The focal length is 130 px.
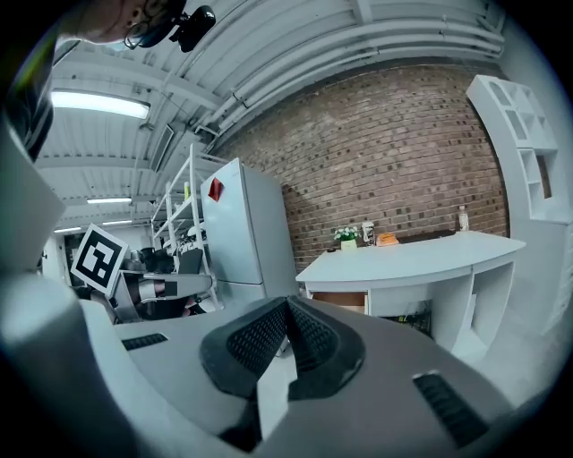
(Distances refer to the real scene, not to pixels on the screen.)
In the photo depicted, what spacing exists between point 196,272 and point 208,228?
1.176 ft

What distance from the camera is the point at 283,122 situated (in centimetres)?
122.1

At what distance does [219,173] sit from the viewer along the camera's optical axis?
0.866 metres

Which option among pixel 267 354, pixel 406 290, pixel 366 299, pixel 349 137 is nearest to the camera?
pixel 267 354

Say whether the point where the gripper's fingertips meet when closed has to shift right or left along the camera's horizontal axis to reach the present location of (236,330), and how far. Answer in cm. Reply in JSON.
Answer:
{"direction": "left", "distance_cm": 1.9}

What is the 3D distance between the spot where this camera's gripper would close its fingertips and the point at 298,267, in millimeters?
1255

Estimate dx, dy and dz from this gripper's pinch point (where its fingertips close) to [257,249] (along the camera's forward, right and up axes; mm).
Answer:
(729, -187, -66)

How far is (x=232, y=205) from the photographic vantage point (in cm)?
83.2

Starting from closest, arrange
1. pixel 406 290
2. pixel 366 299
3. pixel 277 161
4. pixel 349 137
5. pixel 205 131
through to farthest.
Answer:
pixel 366 299, pixel 406 290, pixel 349 137, pixel 277 161, pixel 205 131

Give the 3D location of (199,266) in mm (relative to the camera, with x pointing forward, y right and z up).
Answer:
(817, -612, -247)

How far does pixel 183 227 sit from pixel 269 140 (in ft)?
5.587

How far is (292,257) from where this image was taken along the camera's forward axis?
1236 millimetres

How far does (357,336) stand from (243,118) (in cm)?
211.4

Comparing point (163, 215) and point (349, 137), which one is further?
point (163, 215)

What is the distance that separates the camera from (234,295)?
3.047 ft

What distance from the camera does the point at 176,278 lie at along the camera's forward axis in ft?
0.443

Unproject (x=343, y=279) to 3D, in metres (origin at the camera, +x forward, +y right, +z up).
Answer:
(0.523, 0.231, -0.206)

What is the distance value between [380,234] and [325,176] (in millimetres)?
656

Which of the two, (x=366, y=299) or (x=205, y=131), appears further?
(x=205, y=131)

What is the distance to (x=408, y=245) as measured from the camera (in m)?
0.696

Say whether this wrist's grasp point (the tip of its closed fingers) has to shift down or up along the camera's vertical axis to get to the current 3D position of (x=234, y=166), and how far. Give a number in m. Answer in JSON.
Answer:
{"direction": "up", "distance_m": 0.469}

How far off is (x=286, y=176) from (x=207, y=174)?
94.9 centimetres

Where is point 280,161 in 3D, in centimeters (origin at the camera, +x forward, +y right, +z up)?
(129.3, -7.5, 70.9)

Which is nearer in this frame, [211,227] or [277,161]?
[211,227]

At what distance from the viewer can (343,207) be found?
1.056 metres

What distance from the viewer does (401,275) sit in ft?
1.326

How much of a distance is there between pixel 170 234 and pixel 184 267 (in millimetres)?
955
